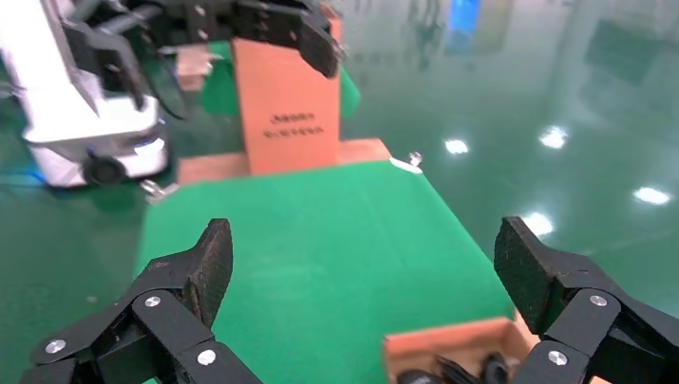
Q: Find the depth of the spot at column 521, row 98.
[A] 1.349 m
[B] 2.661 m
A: B
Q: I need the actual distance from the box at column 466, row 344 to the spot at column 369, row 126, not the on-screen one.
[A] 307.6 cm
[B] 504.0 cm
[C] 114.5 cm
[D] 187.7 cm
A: D
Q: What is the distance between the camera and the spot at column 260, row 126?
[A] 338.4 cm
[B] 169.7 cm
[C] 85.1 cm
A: B
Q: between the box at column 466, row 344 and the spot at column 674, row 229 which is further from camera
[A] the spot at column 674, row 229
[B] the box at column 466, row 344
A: A
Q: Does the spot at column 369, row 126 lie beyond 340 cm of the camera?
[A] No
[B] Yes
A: A
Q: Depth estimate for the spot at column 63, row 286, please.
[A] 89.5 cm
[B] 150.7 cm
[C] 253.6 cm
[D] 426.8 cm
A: B
